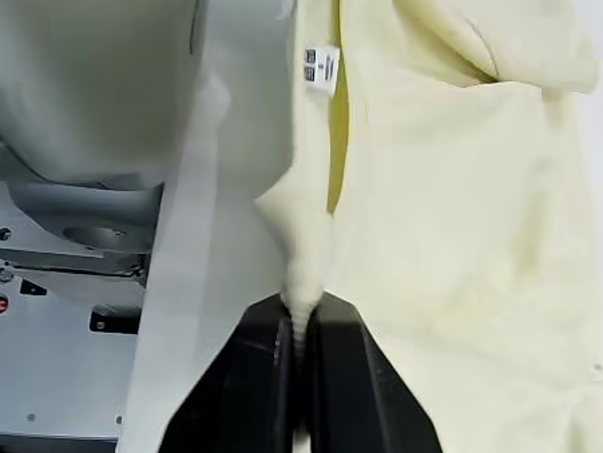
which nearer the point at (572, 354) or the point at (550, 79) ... point at (572, 354)
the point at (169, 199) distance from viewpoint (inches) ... 8.2
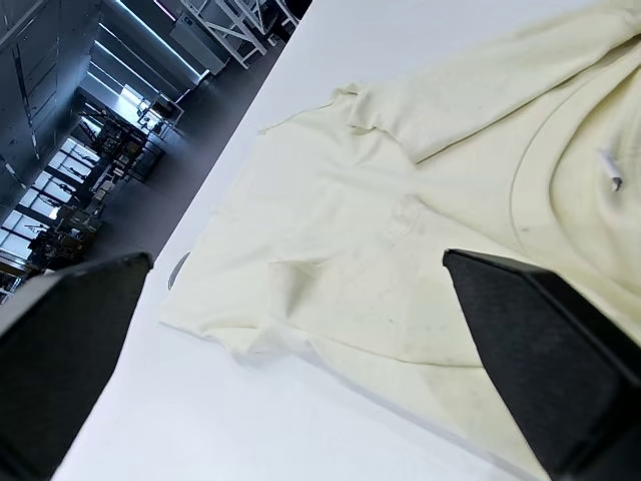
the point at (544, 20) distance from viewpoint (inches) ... 8.1
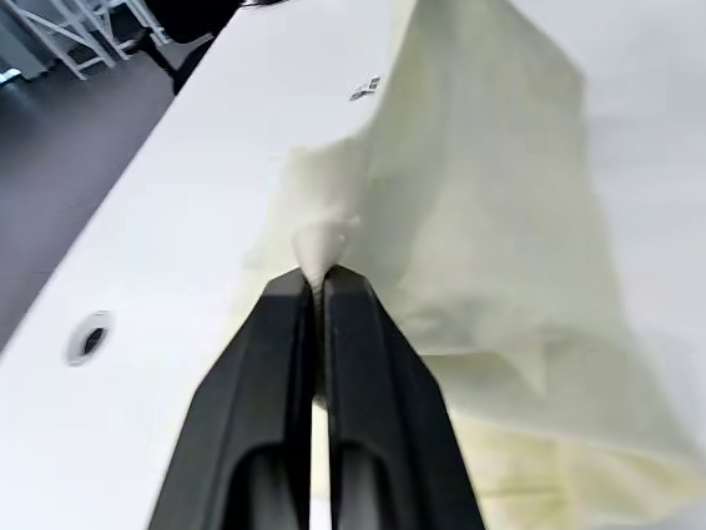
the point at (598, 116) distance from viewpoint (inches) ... 11.6
